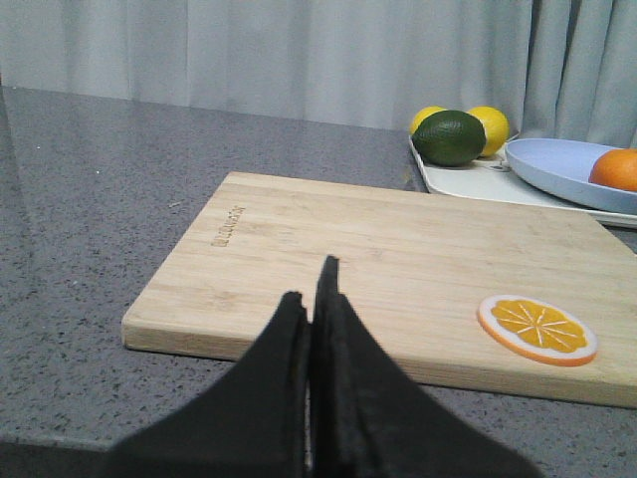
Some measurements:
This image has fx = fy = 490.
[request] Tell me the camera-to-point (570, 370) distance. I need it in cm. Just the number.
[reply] 23.3
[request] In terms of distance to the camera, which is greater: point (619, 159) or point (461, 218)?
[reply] point (619, 159)
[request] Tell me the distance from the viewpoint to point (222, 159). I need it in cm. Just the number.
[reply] 54.0
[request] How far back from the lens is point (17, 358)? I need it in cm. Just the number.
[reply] 22.4
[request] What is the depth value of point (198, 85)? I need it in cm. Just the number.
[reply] 75.9
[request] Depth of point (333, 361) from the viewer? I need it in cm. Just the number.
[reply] 8.9
